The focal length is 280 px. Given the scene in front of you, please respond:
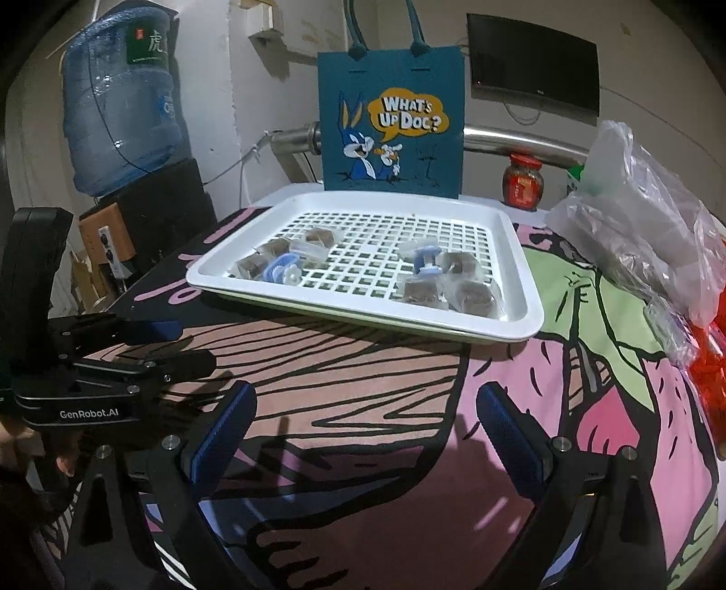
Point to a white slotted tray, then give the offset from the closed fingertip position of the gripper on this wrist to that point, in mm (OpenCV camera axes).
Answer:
[521, 317], offset (111, -27, 48)

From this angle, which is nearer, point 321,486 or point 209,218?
point 321,486

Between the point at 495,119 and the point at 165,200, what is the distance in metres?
1.58

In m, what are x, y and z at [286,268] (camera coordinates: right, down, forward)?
(-0.069, -0.031, 0.237)

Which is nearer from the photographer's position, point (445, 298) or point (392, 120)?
point (445, 298)

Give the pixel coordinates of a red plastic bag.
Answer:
[708, 376]

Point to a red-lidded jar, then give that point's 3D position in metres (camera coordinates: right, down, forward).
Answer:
[522,181], at (0.289, -0.226, 0.418)

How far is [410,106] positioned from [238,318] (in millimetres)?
430

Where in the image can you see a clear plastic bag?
(644, 226)

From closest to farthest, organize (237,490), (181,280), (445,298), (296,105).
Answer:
(237,490) → (445,298) → (181,280) → (296,105)

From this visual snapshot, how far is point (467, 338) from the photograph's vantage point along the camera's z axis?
0.622 feet

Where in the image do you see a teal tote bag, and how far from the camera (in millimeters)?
[389, 122], 416 millimeters

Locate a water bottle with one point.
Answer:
[122,105]

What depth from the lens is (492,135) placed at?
1.443 feet

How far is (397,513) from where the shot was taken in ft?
0.36

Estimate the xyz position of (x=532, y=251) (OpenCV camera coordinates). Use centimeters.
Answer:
(21.7, -6.9, 31.2)

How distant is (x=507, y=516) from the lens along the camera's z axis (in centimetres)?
9.9

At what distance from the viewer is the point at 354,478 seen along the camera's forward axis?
5.05 inches

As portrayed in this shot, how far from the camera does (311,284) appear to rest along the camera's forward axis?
252mm

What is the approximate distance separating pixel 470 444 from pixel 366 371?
8.6 cm

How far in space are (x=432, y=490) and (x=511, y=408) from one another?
0.07 metres

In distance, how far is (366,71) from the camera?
0.36 m

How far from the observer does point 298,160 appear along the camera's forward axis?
2.260ft
